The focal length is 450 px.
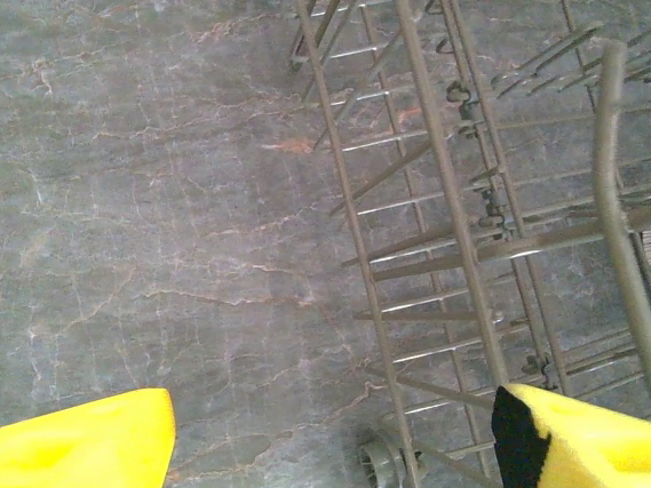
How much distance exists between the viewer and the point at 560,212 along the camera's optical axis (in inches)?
13.67

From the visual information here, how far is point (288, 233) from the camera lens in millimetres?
287

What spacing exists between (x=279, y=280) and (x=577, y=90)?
0.301 meters

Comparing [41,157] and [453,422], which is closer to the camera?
[41,157]

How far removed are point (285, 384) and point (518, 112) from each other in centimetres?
27.3

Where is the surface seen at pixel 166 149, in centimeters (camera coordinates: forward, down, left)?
(27.5, -5.8, 9.7)

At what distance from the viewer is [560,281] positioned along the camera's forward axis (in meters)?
0.338

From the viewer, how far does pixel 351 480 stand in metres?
0.271

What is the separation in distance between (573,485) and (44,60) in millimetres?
319

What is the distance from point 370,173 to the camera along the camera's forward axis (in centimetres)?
31.0

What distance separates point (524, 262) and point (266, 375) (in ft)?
0.673

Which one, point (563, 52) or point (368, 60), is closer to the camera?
point (368, 60)

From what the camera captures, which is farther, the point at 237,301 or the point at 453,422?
the point at 453,422

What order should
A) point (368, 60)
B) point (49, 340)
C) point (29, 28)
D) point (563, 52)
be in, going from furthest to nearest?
point (563, 52) > point (368, 60) > point (29, 28) > point (49, 340)

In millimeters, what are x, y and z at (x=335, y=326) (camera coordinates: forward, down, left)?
(285, 52, -7)

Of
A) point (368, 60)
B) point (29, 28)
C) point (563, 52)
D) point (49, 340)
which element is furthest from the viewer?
point (563, 52)

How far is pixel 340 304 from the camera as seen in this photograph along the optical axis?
0.288 m

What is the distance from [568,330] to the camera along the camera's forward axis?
1.090 feet

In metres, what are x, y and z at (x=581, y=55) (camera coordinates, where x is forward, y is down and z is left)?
(0.383, -0.162, -0.220)

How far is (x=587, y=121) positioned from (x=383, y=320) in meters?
0.250

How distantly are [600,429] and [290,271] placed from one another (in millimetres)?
222

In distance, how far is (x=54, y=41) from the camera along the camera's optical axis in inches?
10.52

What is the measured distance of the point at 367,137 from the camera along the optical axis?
31.4 cm
